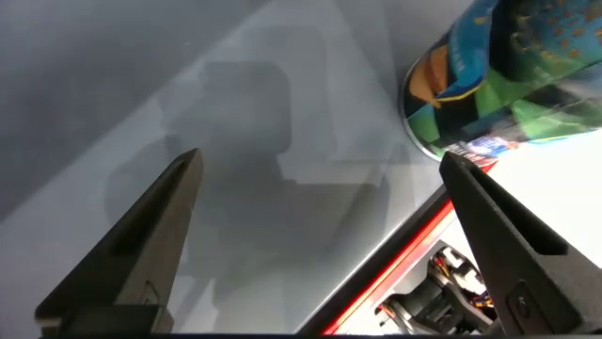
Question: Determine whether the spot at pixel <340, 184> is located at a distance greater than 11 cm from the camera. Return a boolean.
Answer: true

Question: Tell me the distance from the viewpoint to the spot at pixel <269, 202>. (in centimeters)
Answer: 15.8

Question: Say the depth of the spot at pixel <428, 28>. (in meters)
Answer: 0.173

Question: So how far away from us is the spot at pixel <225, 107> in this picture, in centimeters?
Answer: 16.5

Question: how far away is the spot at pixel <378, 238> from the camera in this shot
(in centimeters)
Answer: 15.5

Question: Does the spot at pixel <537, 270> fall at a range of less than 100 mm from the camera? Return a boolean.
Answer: true

